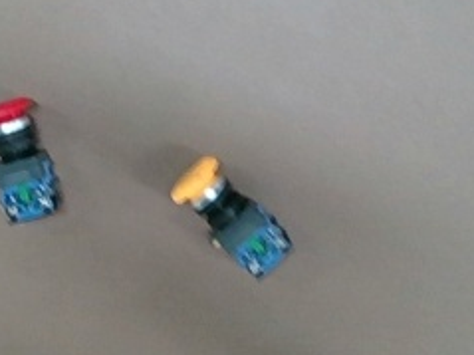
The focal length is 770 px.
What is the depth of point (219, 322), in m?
0.527
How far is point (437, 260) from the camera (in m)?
0.512
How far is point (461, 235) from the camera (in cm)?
50.9
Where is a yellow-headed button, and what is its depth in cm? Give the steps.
Position in the image: (201, 175)
Edge pixels: (175, 202), (217, 160)
Apparent size = sqrt((217 - 175)^2 + (202 - 160)^2) = 59 px
Actual size: about 3.8 cm
Depth = focal length * actual size / apparent size = 770 * 3.8 / 59 = 49.6 cm
